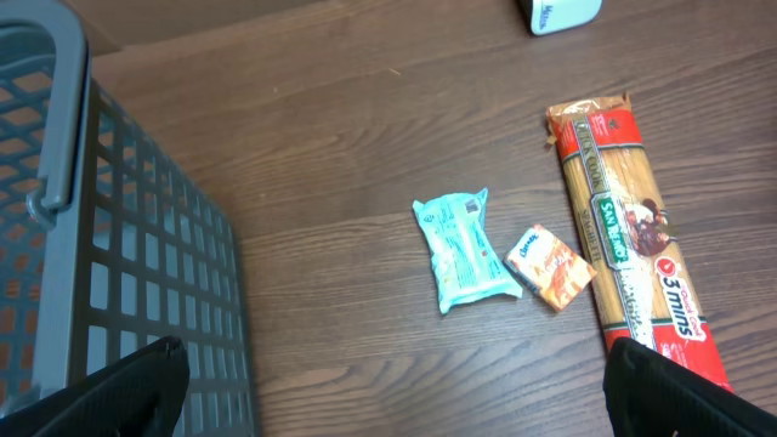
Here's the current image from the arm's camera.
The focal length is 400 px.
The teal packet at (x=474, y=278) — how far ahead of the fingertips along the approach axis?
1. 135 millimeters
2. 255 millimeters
2. 255 millimeters
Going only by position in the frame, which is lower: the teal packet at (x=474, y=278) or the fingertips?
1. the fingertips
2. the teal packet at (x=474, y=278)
1. the fingertips
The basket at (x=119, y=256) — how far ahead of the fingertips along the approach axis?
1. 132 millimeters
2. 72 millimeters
1. 132 millimeters
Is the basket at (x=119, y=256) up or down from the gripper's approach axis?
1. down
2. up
1. down
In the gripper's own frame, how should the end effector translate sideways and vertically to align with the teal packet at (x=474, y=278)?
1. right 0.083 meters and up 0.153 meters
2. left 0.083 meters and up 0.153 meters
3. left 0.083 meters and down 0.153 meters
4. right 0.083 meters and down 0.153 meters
4. right 0.083 meters and down 0.153 meters
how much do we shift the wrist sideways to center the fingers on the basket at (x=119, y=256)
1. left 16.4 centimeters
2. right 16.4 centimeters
1. left 16.4 centimeters
